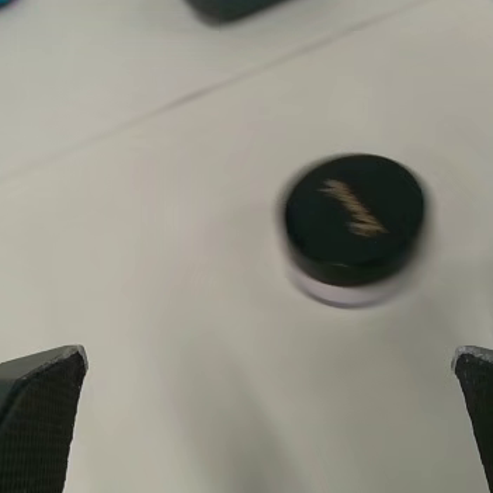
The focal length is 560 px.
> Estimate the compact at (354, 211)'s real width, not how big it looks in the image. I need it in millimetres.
45 millimetres or so.
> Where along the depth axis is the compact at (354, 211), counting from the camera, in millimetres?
The compact at (354, 211) sits about 190 millimetres away.
